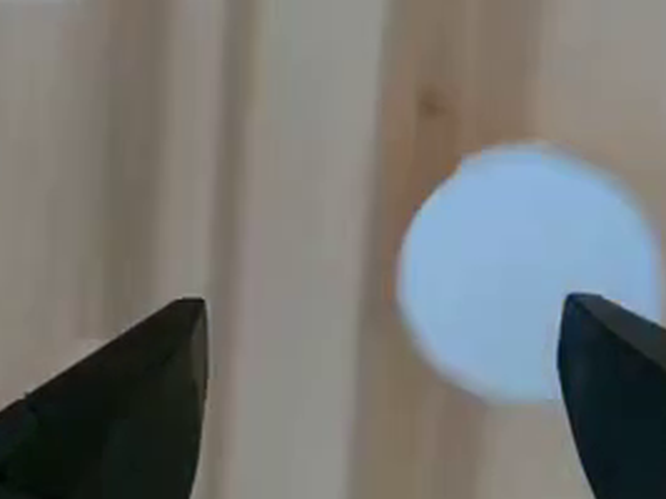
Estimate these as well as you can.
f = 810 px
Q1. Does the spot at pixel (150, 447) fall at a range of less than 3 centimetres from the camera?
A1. no

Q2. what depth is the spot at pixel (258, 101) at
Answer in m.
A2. ~0.217 metres

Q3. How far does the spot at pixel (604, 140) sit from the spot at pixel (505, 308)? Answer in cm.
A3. ~7.5 centimetres

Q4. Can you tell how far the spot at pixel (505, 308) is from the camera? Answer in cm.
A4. ~14.2 centimetres

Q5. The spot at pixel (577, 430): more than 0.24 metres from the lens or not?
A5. no

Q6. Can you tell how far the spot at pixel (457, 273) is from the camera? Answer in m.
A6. ~0.143 metres

